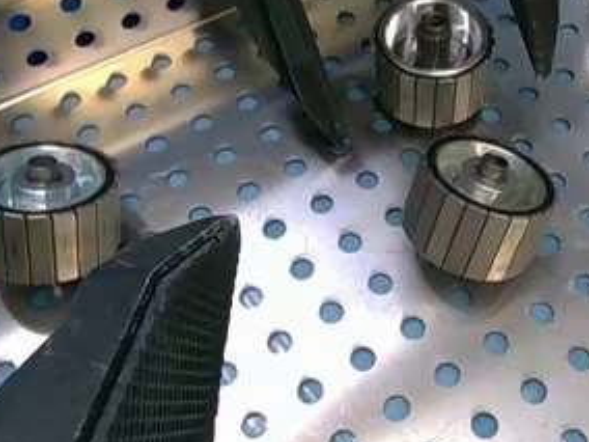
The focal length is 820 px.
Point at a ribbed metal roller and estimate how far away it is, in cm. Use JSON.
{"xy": [432, 40], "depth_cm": 23.1}
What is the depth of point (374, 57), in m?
0.243
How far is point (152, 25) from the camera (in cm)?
25.7
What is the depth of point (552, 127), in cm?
24.8
